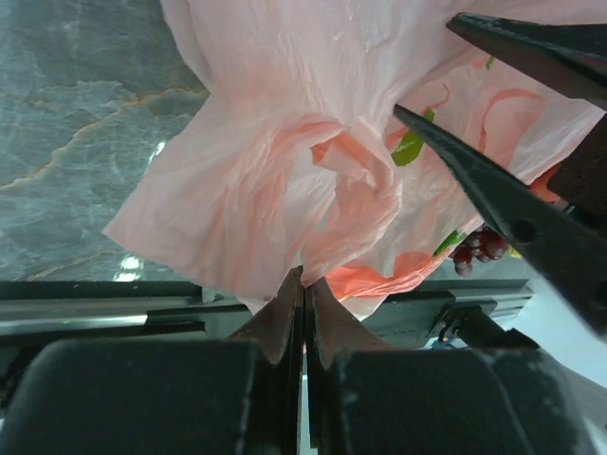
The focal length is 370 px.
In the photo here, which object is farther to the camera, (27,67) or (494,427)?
(27,67)

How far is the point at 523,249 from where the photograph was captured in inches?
4.90

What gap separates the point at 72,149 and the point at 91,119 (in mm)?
19

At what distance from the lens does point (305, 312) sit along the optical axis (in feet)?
0.33

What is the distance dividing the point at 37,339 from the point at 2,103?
0.15 metres

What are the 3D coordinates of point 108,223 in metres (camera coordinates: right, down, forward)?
(-0.120, -0.003, 0.221)

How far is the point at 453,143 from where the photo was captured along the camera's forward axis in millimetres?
146

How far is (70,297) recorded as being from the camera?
239 millimetres

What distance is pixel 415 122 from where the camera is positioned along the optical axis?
6.23 inches

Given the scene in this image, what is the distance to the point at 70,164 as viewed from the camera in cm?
19.2

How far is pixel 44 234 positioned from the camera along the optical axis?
0.674 feet

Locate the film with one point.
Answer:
(285, 180)

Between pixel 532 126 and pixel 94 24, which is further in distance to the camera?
pixel 532 126

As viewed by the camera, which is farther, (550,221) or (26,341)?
(26,341)

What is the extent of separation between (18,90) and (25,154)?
31mm

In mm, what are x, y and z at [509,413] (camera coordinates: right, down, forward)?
(16, 15, 30)

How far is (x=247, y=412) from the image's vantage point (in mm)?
32

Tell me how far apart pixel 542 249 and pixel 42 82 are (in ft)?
0.70
